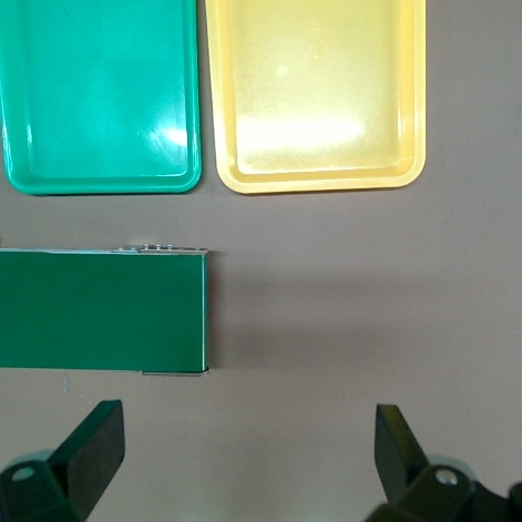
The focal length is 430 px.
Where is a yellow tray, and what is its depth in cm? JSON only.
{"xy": [317, 70], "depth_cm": 55.1}
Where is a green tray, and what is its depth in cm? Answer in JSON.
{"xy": [95, 67], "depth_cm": 55.1}
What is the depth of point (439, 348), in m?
0.601
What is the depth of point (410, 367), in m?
0.605
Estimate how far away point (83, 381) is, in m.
0.610
